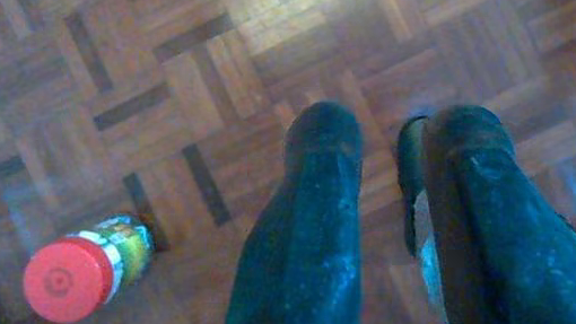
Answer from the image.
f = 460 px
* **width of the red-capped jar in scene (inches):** 3.9
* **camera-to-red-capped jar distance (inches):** 22.0
